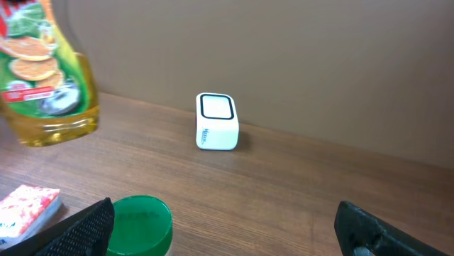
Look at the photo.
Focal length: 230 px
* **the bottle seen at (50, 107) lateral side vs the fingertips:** Left
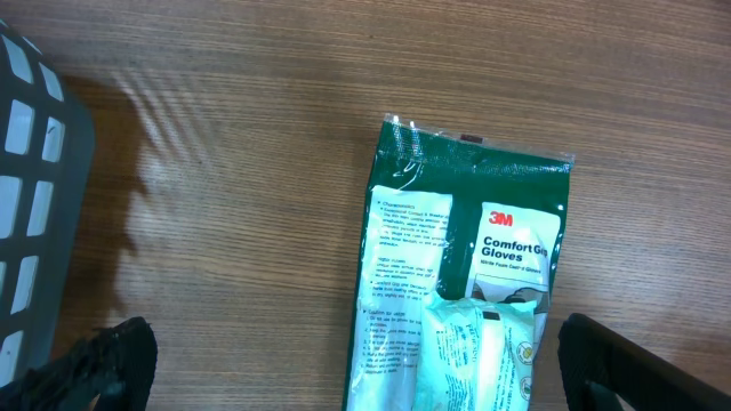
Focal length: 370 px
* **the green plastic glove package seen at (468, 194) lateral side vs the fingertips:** Right
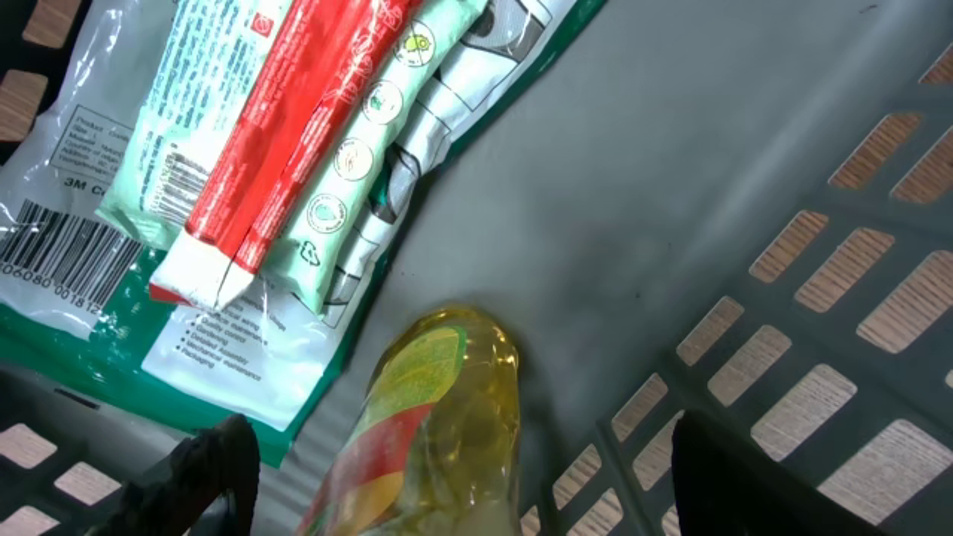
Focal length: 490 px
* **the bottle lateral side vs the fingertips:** Left
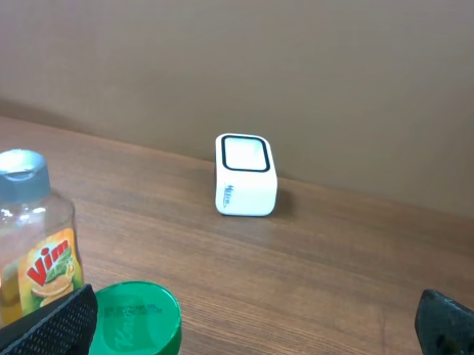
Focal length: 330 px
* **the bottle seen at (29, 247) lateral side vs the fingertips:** Left
